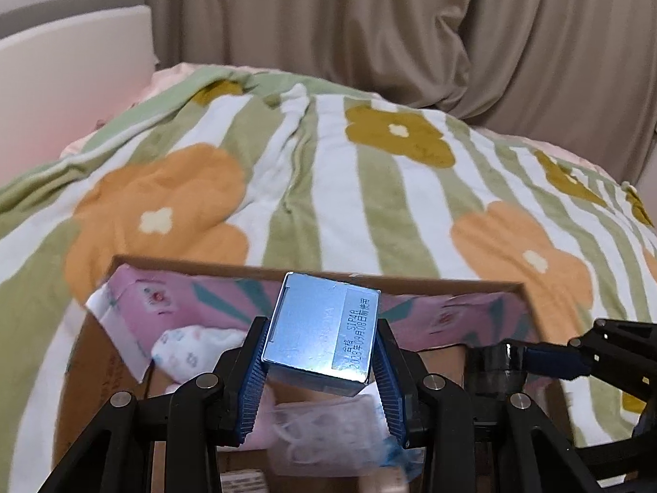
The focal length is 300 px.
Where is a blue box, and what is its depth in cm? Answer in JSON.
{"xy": [319, 344], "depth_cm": 9.6}
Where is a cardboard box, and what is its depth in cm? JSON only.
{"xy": [99, 372], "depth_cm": 14.1}
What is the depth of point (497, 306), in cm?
20.7
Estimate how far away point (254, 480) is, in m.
0.14
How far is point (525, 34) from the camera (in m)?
0.56
